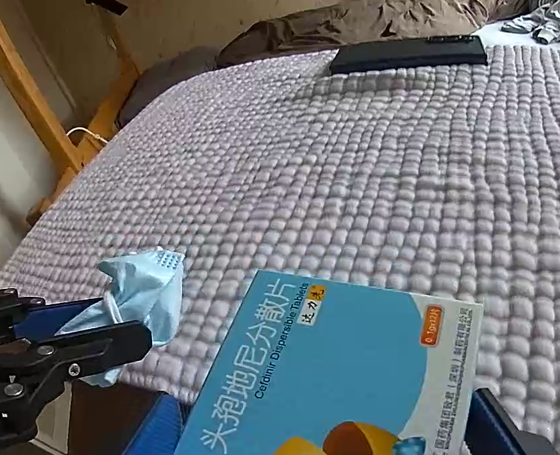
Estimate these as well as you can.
How far apart, point to point, are the spot at (422,163) and the blue medicine box at (332,416)? 0.208 m
What is the depth value of the spot at (287,175)? 0.300 m
Between the spot at (422,163) and the blue medicine box at (332,416), which is at greater depth? the spot at (422,163)
